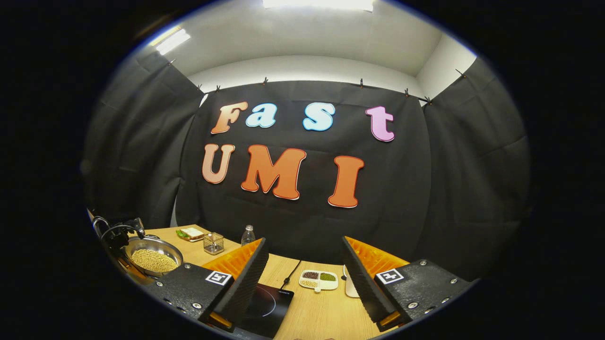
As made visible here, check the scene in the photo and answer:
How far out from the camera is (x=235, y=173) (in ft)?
2.782

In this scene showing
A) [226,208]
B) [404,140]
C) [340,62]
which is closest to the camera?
[404,140]

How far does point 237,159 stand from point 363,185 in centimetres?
73.5

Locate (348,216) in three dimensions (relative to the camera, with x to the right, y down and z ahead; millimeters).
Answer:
(228, 247, 719)

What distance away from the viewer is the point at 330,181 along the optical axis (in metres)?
0.756

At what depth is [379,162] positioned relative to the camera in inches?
28.74

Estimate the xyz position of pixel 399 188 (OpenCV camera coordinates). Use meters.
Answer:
(0.512, 0.091, 0.689)

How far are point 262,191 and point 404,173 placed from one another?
79.2cm

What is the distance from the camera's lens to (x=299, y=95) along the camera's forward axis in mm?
888

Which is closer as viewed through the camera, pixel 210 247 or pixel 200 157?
pixel 210 247

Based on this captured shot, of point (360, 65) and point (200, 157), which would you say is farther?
point (360, 65)

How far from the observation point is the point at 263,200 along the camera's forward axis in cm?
80.3

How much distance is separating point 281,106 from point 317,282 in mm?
1090

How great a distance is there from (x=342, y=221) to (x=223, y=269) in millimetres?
722

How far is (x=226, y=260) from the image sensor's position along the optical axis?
0.089m

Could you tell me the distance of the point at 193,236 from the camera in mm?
596

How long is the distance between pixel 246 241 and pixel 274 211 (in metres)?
0.255

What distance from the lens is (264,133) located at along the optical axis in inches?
33.51

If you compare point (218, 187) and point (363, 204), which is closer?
point (363, 204)

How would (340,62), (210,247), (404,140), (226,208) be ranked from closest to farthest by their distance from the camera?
(210,247) < (404,140) < (226,208) < (340,62)

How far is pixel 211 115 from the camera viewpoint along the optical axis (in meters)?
0.974

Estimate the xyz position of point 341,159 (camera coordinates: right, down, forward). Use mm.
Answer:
(194, -79, 759)

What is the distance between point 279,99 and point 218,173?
0.675 metres
